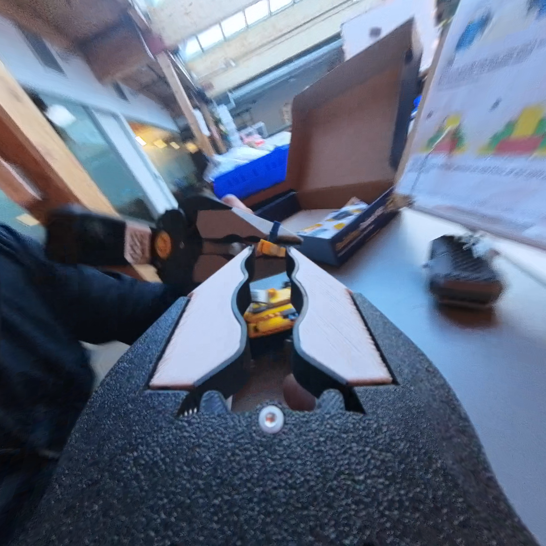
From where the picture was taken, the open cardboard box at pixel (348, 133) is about 0.54 metres away.
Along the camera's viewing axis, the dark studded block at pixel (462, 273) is 0.24 metres out.
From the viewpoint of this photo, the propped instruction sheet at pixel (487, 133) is 0.25 metres away.
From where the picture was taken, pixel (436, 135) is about 0.30 metres away.
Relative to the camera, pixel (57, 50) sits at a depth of 3.37 metres.
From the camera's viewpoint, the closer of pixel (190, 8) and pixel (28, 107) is pixel (28, 107).
